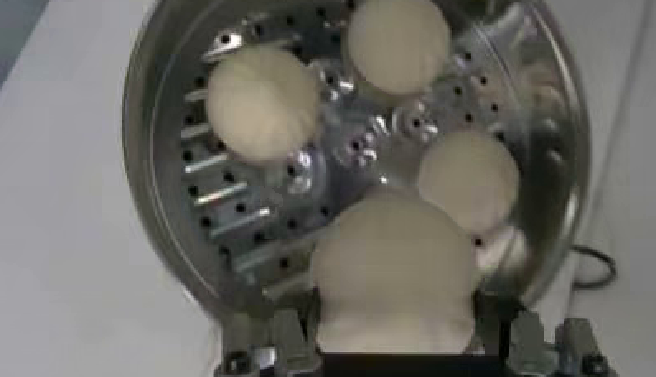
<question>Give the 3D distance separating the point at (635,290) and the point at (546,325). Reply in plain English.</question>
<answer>The straight-line distance between the point at (635,290) and the point at (546,325) is 10.1 cm.</answer>
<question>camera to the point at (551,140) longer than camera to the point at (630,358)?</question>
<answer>no</answer>
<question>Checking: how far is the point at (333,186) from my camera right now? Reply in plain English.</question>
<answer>The z-distance from the camera to the point at (333,186) is 39.1 cm.</answer>
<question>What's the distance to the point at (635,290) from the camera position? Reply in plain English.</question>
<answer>The depth of the point at (635,290) is 49.3 cm.</answer>
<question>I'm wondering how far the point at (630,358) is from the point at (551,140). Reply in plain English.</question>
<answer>The point at (551,140) and the point at (630,358) are 23.8 cm apart.</answer>
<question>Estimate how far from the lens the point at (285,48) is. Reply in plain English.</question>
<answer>From the viewpoint of this photo, the point at (285,48) is 39.3 cm away.</answer>
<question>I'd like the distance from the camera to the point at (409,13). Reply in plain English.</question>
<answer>The camera's distance to the point at (409,13) comes out to 37.8 cm.</answer>
